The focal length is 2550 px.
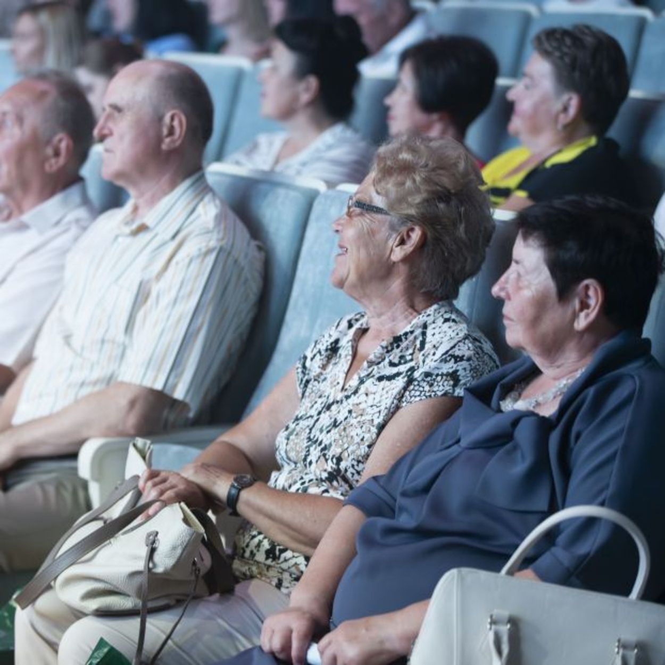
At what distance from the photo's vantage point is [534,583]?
2.89 meters

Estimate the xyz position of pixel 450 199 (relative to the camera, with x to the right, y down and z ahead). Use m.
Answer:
(0.19, -0.22, 4.16)

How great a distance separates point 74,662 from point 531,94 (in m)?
3.56

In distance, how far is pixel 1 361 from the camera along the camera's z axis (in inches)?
233

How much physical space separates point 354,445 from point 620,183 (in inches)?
92.6

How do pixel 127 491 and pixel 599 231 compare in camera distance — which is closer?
pixel 599 231

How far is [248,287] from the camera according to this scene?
529 centimetres

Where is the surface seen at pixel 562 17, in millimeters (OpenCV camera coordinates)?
(794, -1088, 8806)

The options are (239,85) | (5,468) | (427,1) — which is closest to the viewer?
(5,468)

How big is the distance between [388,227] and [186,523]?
0.69m

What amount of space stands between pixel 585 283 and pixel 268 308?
6.41ft

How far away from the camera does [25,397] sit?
5.55 metres

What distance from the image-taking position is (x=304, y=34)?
831cm

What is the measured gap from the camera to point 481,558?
3368 millimetres

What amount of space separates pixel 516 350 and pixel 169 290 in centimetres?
107

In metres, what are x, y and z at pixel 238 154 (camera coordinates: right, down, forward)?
(-0.33, -0.62, 8.83)

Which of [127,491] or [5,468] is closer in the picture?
[127,491]

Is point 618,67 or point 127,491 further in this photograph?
point 618,67

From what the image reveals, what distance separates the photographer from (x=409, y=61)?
7.71 m

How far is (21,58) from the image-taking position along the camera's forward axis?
11173 millimetres

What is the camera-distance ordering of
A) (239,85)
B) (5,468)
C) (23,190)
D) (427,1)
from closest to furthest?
(5,468) < (23,190) < (239,85) < (427,1)

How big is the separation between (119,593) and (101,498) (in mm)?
1083

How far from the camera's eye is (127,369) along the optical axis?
5175 millimetres
